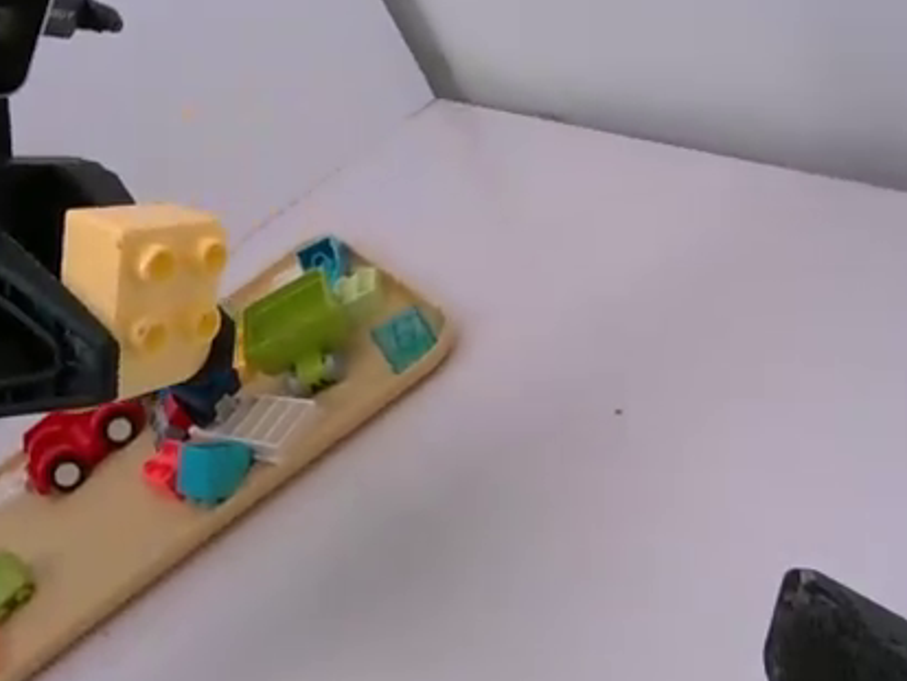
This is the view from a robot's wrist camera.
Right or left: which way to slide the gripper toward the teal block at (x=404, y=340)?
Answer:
right
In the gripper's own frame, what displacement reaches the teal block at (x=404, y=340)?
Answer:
right: 0.032 m, down: 0.172 m and forward: 0.390 m
